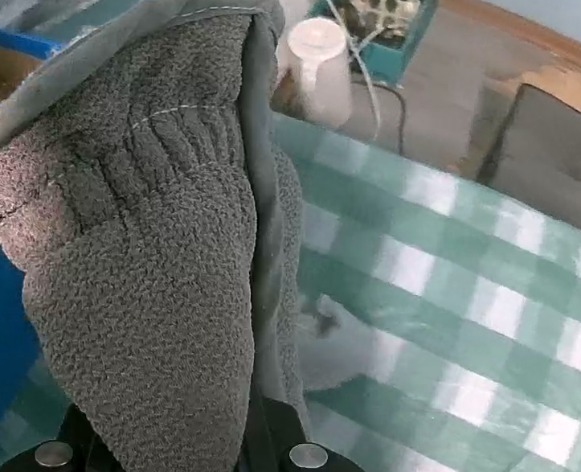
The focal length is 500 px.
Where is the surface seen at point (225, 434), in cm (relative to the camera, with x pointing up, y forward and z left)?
(-3.6, 8.4, 1.1)

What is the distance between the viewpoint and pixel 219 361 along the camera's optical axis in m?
0.08

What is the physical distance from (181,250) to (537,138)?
2.995ft

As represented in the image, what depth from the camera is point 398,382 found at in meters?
0.30

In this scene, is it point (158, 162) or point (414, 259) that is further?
point (414, 259)

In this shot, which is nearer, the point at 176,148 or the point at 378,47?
the point at 176,148

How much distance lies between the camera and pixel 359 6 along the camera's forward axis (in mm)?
1192

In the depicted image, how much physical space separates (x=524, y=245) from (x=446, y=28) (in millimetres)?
1140

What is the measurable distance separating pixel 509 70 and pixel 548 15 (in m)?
0.20

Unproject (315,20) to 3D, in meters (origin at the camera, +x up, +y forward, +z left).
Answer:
(0.460, 0.999, -0.070)

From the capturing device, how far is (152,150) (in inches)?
3.20

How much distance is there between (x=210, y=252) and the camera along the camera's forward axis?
85mm

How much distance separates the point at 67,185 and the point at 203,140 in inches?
1.02

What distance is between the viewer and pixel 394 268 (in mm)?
323

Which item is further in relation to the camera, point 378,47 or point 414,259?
point 378,47

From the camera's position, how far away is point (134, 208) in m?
0.08

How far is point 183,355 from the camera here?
0.08 metres

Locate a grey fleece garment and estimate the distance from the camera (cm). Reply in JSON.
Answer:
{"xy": [154, 240], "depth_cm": 8.0}
